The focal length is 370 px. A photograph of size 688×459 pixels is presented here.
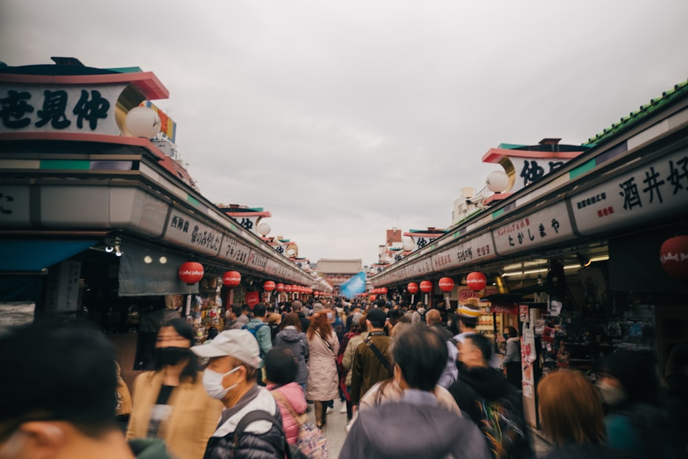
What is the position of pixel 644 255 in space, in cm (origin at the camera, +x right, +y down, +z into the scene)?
(360, 31, 439)

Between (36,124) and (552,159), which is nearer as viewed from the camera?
(36,124)

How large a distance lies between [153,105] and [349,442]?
3534cm

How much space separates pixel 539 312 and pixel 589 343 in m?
0.99

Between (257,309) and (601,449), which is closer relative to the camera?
(601,449)

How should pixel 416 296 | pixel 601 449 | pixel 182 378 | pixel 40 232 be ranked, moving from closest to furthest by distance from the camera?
pixel 601 449
pixel 182 378
pixel 40 232
pixel 416 296

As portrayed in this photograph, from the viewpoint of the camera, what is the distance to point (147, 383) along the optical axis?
3162 millimetres

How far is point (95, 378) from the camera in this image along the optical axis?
1.25 metres

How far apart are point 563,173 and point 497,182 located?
3.20 meters

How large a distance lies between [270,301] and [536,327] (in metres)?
19.6

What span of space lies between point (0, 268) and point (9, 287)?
331mm

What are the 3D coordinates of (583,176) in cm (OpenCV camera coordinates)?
(316, -70, 482)

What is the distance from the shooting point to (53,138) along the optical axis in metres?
5.41

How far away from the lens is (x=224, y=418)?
97.0 inches

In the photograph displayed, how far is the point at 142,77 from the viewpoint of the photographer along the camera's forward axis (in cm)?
572

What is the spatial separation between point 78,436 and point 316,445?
2082mm

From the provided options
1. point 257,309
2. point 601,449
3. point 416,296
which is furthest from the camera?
point 416,296

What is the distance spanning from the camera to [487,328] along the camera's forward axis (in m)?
11.9

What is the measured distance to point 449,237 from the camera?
1170 cm

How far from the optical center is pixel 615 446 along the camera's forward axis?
8.20ft

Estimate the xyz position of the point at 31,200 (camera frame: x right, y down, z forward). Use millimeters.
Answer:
(-4422, -410, 5191)

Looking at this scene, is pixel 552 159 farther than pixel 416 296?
No

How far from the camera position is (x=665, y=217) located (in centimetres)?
376
